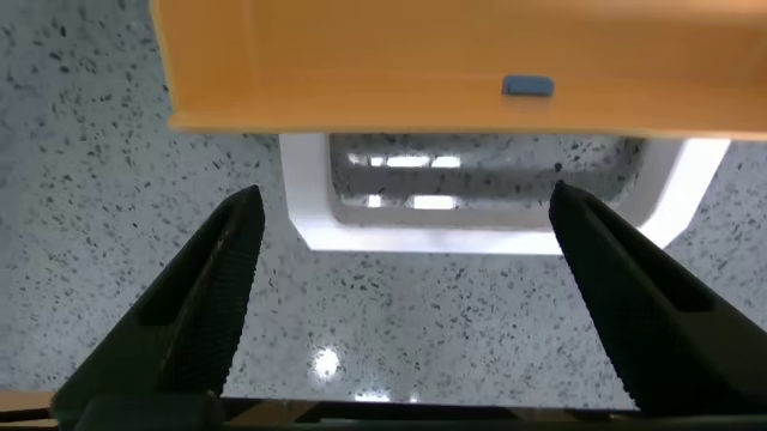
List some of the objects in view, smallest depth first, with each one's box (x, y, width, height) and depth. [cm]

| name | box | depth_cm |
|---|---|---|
| white plastic tray | [279, 134, 451, 121] | 13.1 |
| orange plastic bin | [153, 0, 614, 138] | 14.4 |

